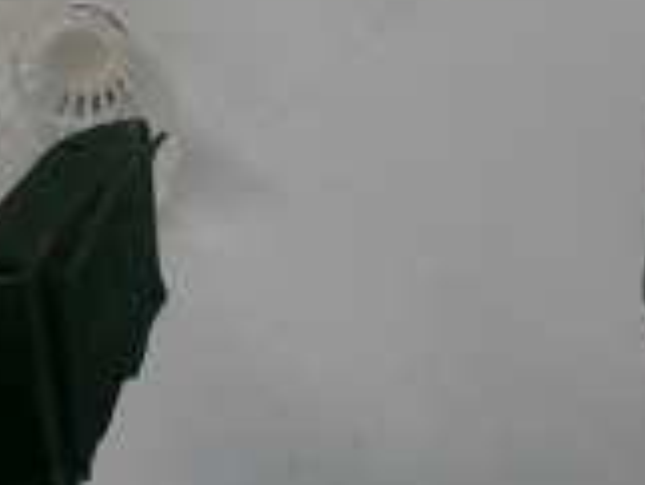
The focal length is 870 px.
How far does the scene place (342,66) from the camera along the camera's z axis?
9.97 inches

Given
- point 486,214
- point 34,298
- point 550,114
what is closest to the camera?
point 34,298

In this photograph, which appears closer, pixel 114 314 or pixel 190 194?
pixel 114 314

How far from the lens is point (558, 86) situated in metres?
0.241

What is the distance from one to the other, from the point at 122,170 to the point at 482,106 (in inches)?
6.39

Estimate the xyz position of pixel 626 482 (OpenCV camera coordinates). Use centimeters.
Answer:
(5.4, 4.3, 15.9)

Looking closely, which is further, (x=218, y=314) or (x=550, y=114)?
(x=550, y=114)

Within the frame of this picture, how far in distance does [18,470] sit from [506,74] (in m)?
0.199

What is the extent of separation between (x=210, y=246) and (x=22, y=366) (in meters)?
0.133

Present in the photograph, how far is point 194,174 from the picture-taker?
225 millimetres

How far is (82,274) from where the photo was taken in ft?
0.259

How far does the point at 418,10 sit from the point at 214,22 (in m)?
0.066

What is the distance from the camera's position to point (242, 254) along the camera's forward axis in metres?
0.204

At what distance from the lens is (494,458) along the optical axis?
6.46 inches

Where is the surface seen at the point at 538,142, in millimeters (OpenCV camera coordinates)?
(56, -26, 224)

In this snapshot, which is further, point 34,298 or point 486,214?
point 486,214

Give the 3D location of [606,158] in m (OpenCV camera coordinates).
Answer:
(0.072, -0.022, 0.219)

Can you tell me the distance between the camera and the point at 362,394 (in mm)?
175

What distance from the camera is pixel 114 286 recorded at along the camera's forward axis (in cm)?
8.8

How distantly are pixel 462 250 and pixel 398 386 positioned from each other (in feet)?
0.131

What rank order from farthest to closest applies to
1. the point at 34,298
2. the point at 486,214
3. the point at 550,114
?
the point at 550,114 > the point at 486,214 > the point at 34,298

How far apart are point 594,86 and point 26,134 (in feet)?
0.496

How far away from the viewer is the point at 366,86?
246mm
